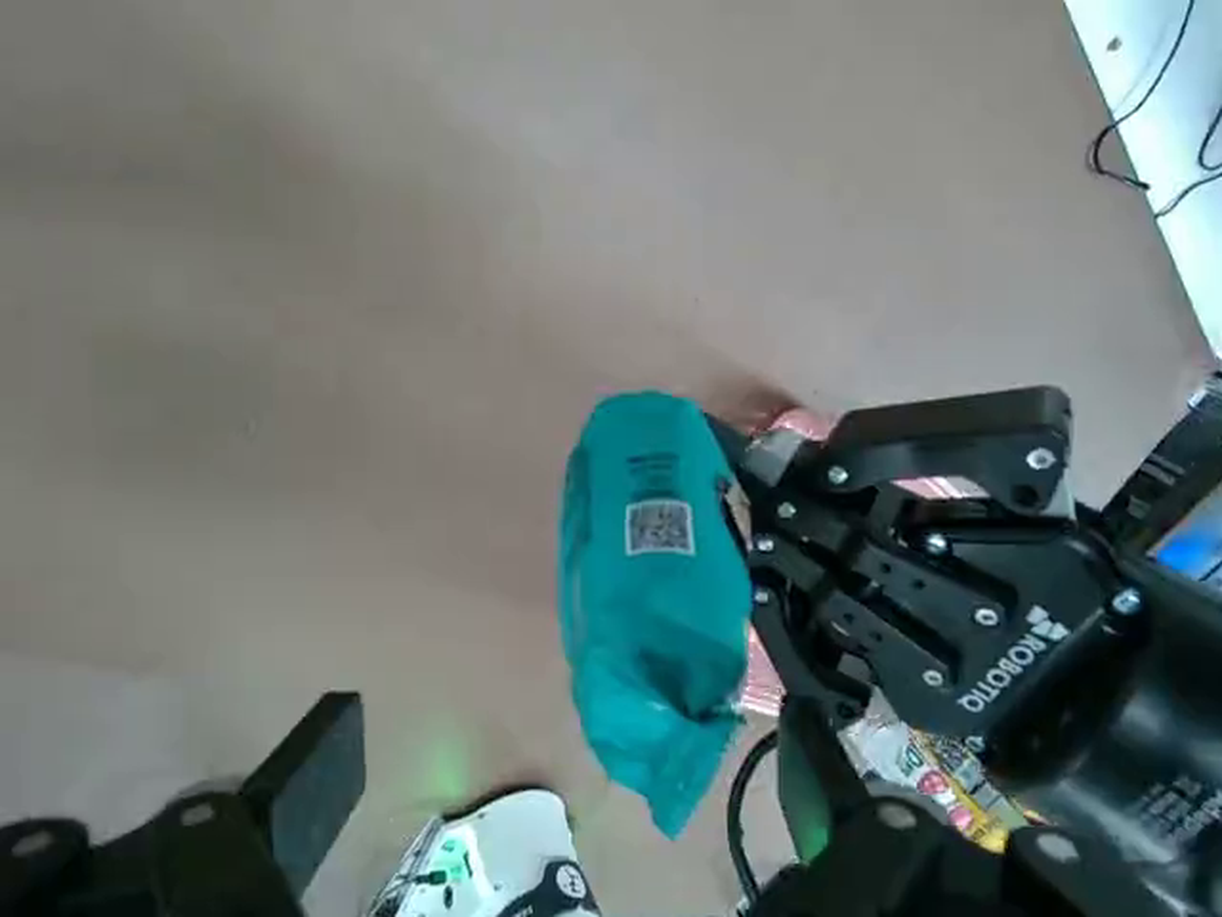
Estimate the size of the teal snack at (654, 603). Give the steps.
True size ≈ 10.4 cm
Endpoints: (654, 392), (654, 820)
Apparent size = 820 − 392 = 428 px
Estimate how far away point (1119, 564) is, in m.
0.198
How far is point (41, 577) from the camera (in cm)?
49.4
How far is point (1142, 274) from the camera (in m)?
0.886
